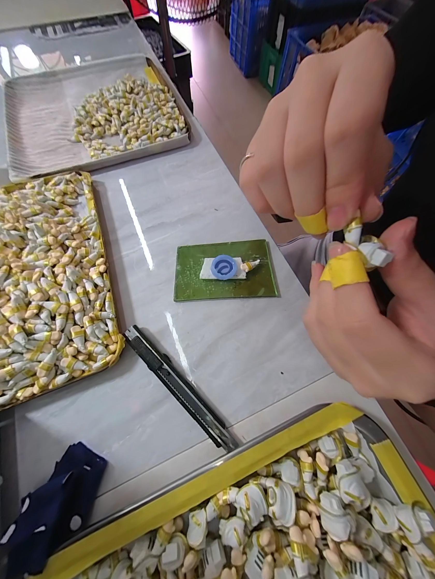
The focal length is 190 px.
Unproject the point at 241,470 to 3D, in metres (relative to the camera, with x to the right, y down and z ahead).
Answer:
(0.017, 0.127, 0.134)

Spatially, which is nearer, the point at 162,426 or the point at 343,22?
the point at 162,426

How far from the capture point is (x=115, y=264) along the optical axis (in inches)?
8.33

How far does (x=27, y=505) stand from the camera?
0.126 metres

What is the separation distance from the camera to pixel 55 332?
160 mm

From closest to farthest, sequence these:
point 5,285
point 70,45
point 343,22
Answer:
point 5,285
point 70,45
point 343,22

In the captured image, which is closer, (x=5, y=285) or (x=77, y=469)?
(x=77, y=469)

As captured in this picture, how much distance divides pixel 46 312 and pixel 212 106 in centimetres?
199.5

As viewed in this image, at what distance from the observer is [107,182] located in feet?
0.827

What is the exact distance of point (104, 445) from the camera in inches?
6.05

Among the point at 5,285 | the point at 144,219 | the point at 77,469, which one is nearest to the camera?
the point at 77,469

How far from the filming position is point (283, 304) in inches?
7.79

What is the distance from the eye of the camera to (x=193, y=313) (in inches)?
7.59

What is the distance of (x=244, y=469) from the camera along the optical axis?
0.440 ft

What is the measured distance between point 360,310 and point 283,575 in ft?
0.505

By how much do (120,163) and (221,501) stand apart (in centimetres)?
36.6

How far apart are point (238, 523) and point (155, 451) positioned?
74 millimetres

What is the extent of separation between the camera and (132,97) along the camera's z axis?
272 millimetres

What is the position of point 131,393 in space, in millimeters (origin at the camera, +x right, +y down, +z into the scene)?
(-75, 90, 167)

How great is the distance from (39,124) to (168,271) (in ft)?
1.040

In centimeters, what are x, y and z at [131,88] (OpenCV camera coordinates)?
(-12.5, -29.2, 27.7)

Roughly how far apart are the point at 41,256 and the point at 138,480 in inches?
8.46
